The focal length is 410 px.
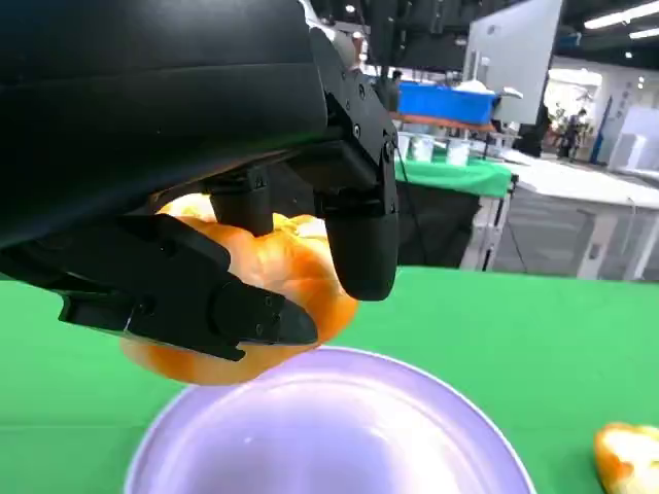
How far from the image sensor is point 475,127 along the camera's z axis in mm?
1010

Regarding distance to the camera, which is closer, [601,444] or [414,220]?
[601,444]

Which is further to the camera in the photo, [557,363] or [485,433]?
[557,363]

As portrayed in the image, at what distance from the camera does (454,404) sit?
0.254 metres

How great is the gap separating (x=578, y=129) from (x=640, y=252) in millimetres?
2748

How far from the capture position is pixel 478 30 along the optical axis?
1509 mm

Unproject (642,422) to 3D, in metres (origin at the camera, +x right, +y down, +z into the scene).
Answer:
(0.224, 0.128, 0.293)

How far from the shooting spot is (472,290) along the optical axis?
481 millimetres

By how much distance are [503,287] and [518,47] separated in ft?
3.550

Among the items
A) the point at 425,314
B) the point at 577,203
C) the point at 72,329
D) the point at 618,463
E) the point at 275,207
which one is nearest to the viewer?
the point at 618,463

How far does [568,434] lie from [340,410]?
0.158 m

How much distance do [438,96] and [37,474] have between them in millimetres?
1015

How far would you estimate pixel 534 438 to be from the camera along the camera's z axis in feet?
0.875

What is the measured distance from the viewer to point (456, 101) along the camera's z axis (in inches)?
39.22

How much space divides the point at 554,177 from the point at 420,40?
137.0 cm

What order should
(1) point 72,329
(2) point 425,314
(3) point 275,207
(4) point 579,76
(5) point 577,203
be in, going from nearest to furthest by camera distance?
(1) point 72,329
(2) point 425,314
(3) point 275,207
(5) point 577,203
(4) point 579,76

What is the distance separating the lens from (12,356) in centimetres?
28.8

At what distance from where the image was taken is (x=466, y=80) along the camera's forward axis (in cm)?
149.9

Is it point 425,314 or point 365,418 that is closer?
point 365,418

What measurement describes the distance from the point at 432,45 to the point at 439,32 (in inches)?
2.79

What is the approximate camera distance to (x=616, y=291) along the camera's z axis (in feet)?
1.729

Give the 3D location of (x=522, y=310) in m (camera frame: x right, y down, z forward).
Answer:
(0.207, 0.069, 0.447)

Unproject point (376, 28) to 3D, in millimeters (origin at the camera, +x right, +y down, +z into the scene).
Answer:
(234, -1254, 2283)
